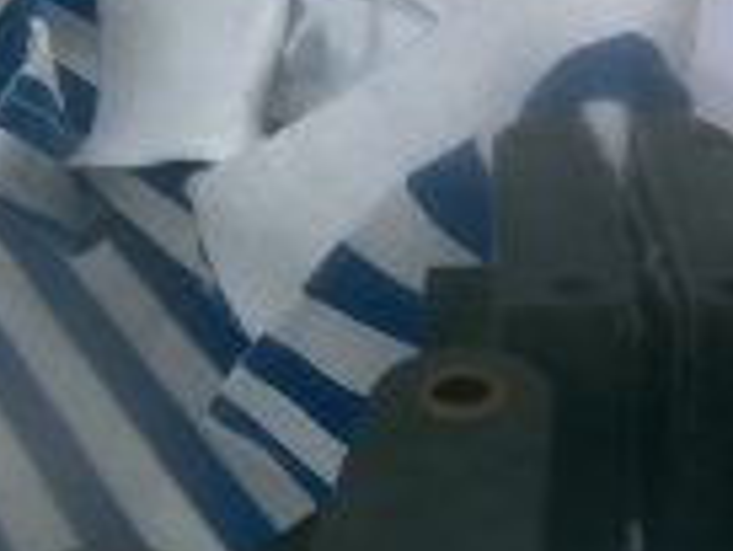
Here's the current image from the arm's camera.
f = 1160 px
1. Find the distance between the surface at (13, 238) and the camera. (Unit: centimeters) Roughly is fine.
Depth: 27cm.
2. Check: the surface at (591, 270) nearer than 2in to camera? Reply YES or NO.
NO
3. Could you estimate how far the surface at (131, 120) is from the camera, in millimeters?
Estimated at 189mm.
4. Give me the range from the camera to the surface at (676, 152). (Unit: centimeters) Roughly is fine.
Roughly 10cm from the viewpoint.
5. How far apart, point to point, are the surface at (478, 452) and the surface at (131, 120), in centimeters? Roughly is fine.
Around 13cm.
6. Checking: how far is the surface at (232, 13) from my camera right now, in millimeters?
181mm, roughly.
